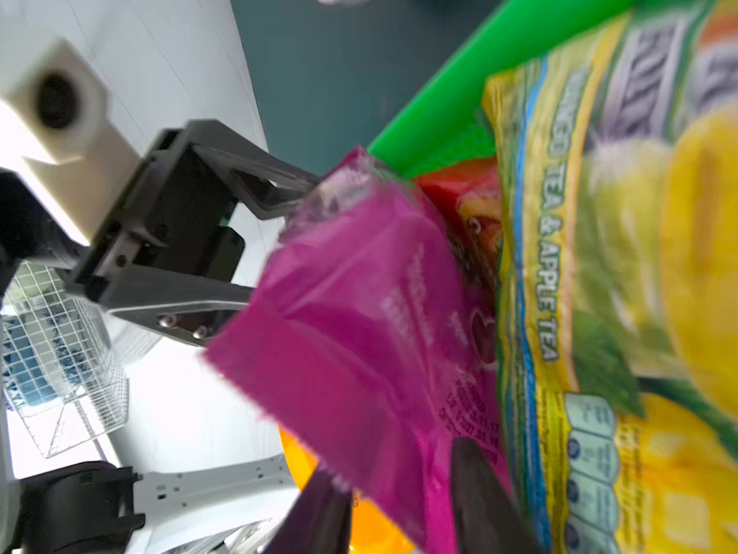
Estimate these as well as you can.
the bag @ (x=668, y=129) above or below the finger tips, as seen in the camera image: above
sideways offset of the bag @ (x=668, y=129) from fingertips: right: 5.3 cm
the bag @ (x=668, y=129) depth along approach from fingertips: 0.5 cm
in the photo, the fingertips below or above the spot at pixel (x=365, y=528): above
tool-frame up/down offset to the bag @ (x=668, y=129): up: 8.4 cm
